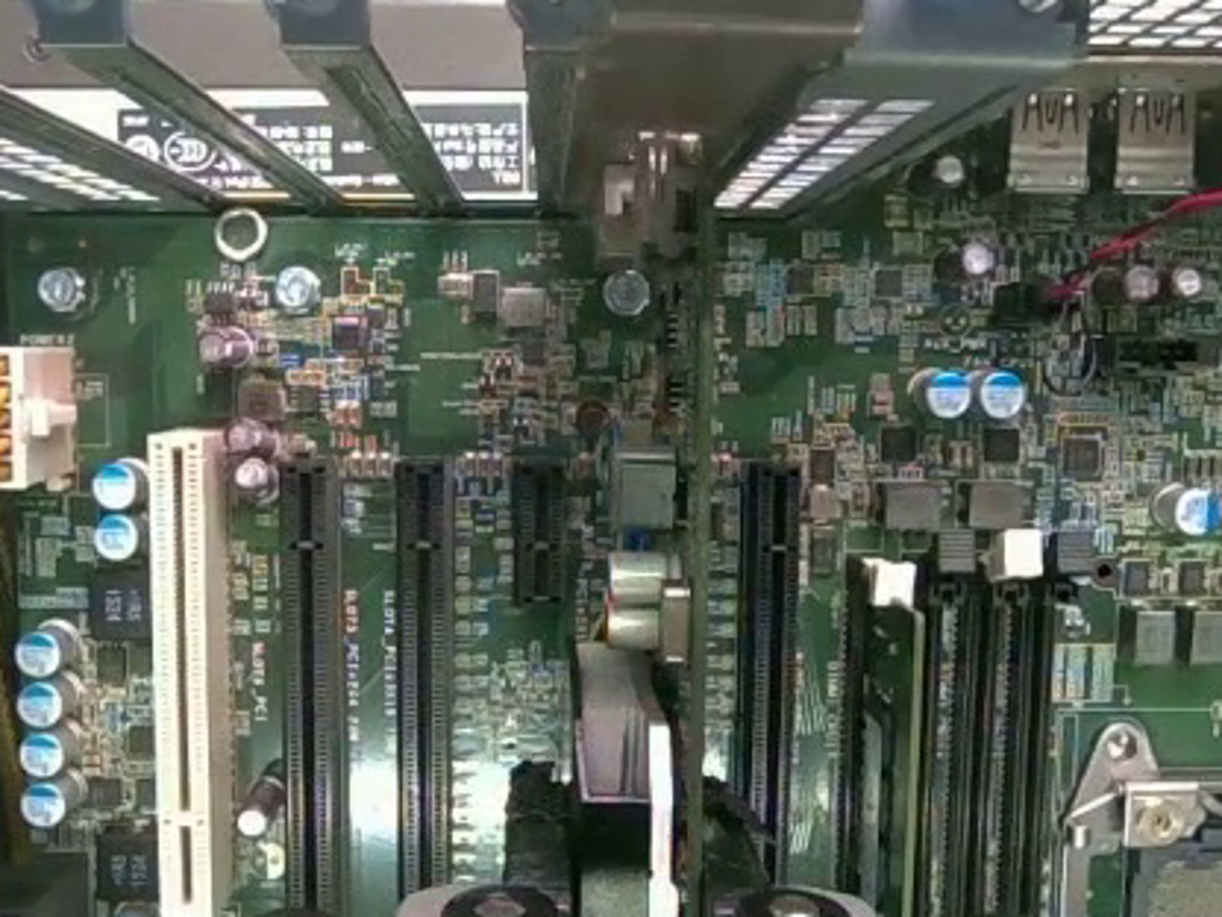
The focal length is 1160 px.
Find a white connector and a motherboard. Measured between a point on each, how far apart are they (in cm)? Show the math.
White connector: pixel (183, 459), depth ~ 19.5 cm
Motherboard: pixel (1105, 601), depth ~ 21.2 cm
Difference in the image plane ~ 16.6 cm
Depth difference = 21.2 - 19.5 = 1.7 cm
Distance = sqrt(difference in the image plane**2 + depth difference**2) = sqrt(16.6**2 + 1.7**2) = 16.7 cm
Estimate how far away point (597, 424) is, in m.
0.21
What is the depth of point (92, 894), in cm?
20.9
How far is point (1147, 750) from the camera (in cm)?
21.3
